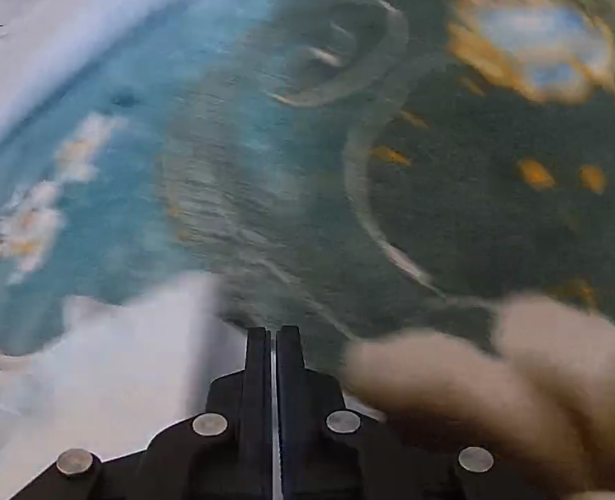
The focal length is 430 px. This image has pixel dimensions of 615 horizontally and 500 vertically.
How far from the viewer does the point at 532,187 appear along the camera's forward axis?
12.4cm

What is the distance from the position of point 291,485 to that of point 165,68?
300mm

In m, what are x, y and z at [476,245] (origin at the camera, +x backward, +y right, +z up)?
(-0.127, 0.053, 0.001)

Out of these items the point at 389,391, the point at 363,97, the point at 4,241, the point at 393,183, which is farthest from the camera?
the point at 4,241

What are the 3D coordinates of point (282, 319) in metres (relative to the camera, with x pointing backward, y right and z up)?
(-0.151, -0.009, -0.025)

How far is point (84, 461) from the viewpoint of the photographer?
0.06 meters

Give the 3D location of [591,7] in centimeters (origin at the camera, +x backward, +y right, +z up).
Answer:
(-13.4, 12.8, 10.2)

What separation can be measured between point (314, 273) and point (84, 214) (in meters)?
0.19

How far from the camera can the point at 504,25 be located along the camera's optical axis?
0.509 ft

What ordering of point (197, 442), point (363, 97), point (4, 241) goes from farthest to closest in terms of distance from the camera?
point (4, 241)
point (363, 97)
point (197, 442)

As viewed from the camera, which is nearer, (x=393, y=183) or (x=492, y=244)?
(x=492, y=244)

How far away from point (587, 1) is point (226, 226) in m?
0.20

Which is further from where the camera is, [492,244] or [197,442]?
[492,244]

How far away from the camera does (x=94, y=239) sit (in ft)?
0.78

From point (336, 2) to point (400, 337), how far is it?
19.3 centimetres

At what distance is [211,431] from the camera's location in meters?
0.07

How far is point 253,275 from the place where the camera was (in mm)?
166

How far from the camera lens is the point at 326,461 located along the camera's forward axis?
0.242 ft

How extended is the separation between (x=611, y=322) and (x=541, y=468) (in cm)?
4.3

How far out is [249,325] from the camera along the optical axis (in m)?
0.16

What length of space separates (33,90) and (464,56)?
1.537 ft

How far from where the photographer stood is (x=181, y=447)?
2.76 inches

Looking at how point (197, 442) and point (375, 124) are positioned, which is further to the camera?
point (375, 124)
